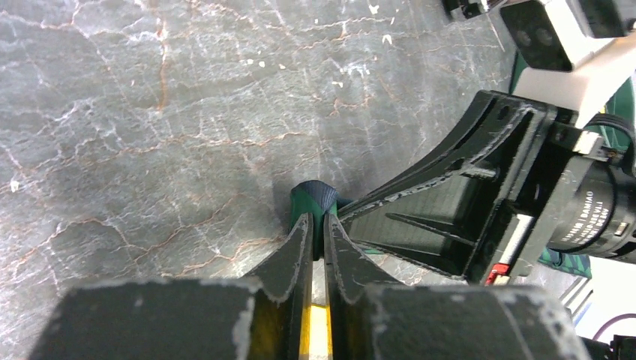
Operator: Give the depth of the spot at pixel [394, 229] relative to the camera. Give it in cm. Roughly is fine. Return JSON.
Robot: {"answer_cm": 19}
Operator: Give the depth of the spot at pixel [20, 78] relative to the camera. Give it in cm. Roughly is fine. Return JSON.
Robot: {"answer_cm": 12}
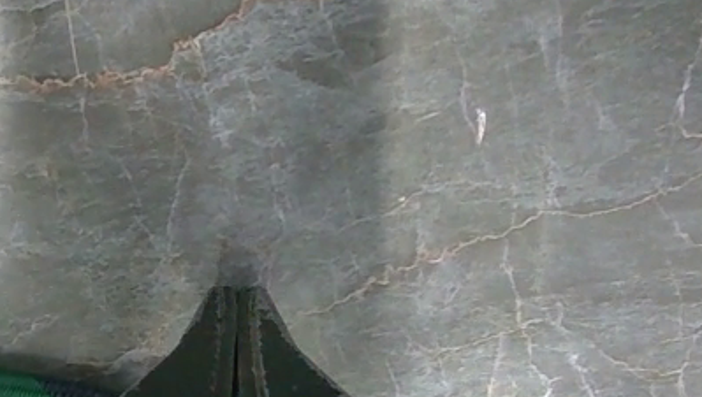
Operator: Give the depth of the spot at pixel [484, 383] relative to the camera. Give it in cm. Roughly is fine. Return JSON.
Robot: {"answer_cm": 17}
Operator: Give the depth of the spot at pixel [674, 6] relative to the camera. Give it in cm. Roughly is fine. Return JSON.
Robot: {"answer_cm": 14}
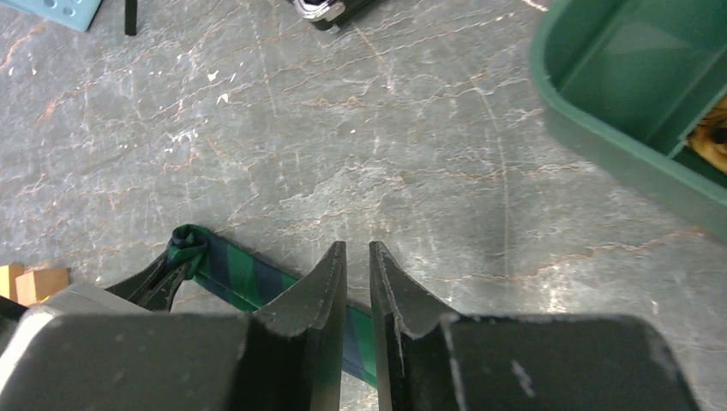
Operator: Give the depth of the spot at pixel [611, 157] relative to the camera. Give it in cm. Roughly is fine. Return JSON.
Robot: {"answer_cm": 16}
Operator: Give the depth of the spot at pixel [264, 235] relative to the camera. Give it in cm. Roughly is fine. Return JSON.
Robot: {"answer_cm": 28}
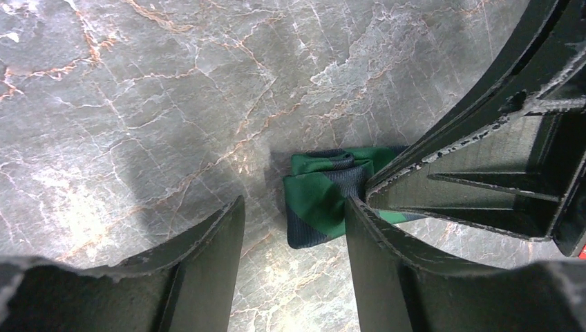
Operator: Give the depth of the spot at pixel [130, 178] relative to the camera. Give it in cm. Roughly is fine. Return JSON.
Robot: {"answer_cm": 13}
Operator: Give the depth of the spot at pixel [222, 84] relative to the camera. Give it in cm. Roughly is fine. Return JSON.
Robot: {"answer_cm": 14}
